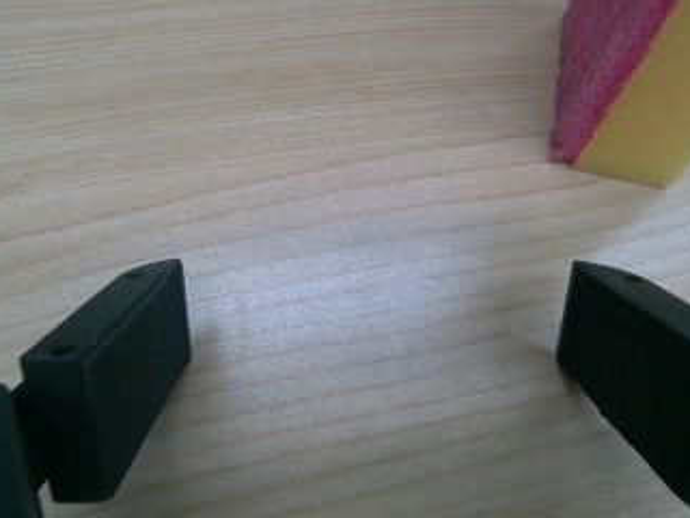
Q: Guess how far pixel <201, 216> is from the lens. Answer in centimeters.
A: Maybe 12 cm.
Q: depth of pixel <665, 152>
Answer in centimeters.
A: It's roughly 12 cm from the lens.
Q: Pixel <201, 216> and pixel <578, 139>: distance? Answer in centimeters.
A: It's about 10 cm.
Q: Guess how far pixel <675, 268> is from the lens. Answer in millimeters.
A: I'd estimate 116 mm.
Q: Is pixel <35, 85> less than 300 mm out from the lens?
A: yep
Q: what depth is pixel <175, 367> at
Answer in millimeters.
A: Around 88 mm.
